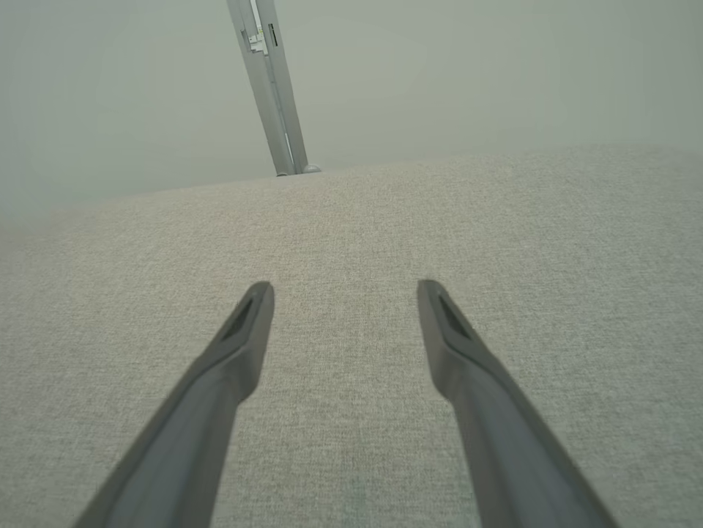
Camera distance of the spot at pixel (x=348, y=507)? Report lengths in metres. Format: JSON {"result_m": 0.154}
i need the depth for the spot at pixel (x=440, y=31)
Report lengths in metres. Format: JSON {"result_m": 0.611}
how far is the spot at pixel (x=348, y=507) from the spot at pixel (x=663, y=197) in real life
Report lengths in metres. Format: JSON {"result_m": 0.334}
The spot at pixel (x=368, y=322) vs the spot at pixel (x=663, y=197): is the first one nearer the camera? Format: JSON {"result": true}
